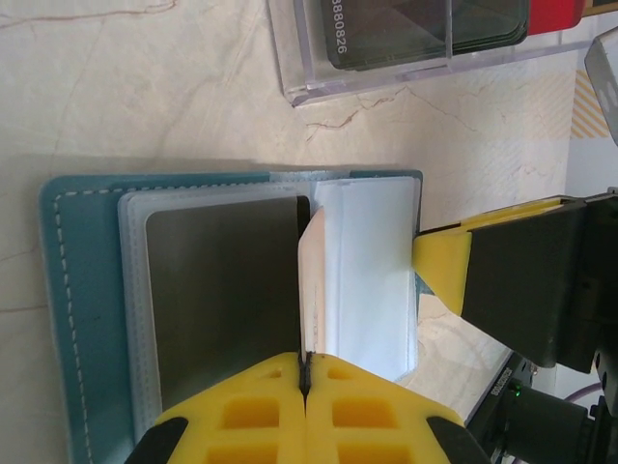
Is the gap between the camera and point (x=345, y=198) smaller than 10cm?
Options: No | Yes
No
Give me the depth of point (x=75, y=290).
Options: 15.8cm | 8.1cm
8.1cm
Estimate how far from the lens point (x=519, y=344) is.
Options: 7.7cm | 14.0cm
14.0cm
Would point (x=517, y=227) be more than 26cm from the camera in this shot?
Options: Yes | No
No
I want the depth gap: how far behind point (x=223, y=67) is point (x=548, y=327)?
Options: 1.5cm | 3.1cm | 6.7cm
3.1cm
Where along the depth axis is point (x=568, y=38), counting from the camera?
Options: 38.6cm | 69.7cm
38.6cm
